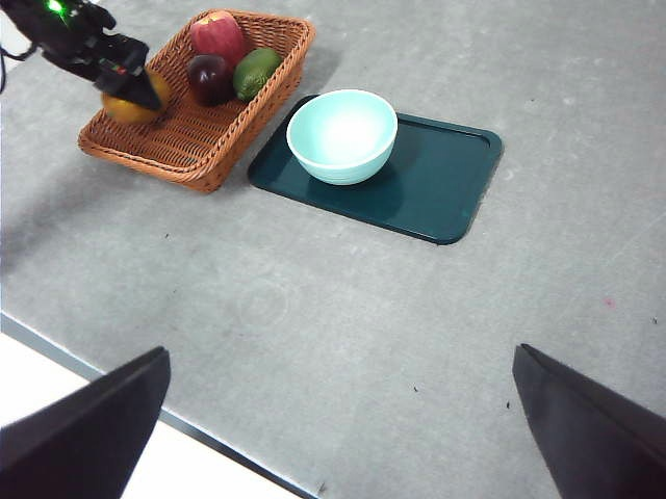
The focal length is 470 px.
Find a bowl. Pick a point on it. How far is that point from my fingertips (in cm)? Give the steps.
Where the fingertips would meet: at (345, 360), depth ~ 12.3 cm
Bowl: at (341, 135), depth ~ 54.7 cm
Ahead = object depth - fingertip depth = 54.7 - 12.3 = 42.4 cm
Right of the fingertips ~ -0.1 cm
Down from the fingertips ~ -16.1 cm
Distance = sqrt(ahead**2 + right**2 + down**2) = sqrt(42.4**2 + (-0.1)**2 + (-16.1)**2) = 45.4 cm
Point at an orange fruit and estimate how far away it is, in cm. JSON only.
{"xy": [131, 107], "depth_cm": 56.4}
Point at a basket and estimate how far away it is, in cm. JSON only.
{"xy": [198, 135], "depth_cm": 60.7}
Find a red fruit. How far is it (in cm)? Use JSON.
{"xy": [218, 33], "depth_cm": 61.5}
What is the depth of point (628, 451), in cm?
8.0
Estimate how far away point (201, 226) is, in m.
0.53
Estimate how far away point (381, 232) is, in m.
0.49
